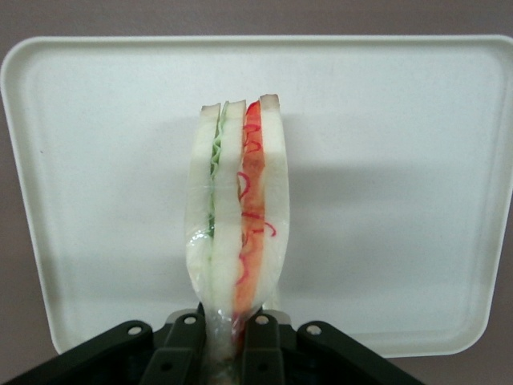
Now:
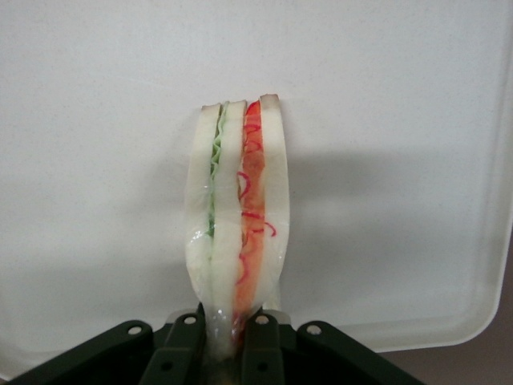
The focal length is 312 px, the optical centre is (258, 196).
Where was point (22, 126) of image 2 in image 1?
[106, 157]
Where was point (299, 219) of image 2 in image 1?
[324, 241]
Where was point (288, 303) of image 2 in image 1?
[310, 311]
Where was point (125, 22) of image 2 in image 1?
[196, 80]
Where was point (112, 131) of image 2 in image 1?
[177, 164]
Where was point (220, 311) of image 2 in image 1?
moved
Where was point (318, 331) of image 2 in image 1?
on the gripper
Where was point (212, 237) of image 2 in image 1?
moved
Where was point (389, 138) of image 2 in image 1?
[401, 178]
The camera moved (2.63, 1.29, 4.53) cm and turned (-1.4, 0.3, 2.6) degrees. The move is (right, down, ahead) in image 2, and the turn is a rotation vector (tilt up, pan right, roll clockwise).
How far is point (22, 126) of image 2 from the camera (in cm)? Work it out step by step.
In image 1: (106, 157)
Lens distortion: small
Without the rotation = (106, 157) rotated by (1.4, -0.3, -2.6) degrees = (102, 156)
Shift in x = 102 - 22 = 80 px
Pixels from centre = 102 - 258 = -156 px
Depth = (focal length · move right - pixels from centre · move ahead) / shift = (312 · 2.63 - (-156) · 4.53) / 80 = (820.56 - (-706.68)) / 80 = 1527.24 / 80 = 19.1 cm
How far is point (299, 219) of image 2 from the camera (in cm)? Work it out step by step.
In image 1: (324, 241)
Lens distortion: small
Without the rotation = (324, 241) rotated by (1.4, -0.3, -2.6) degrees = (324, 230)
Shift in x = 324 - 299 = 25 px
Pixels from centre = 324 - 258 = 66 px
Depth = (focal length · move right - pixels from centre · move ahead) / shift = (312 · 2.63 - 66 · 4.53) / 25 = (820.56 - 298.98) / 25 = 521.58 / 25 = 20.9 cm
